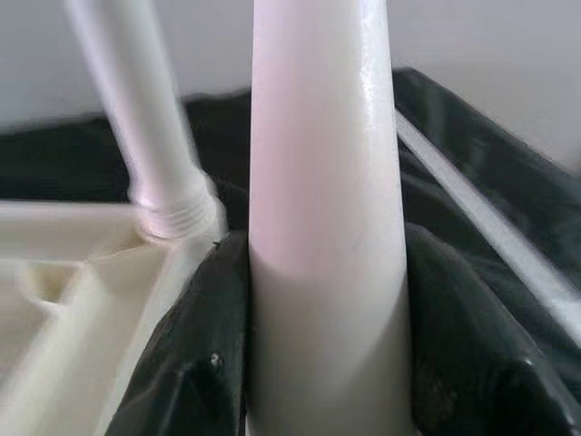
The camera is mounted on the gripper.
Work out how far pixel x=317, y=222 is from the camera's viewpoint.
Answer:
6.9cm
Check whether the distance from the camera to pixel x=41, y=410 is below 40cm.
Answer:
Yep
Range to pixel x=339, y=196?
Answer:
6.9cm
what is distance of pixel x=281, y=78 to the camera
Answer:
7.6cm
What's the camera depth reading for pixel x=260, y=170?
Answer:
7.7cm
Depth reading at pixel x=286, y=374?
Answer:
6.7cm
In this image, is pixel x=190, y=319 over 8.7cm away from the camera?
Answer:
Nope
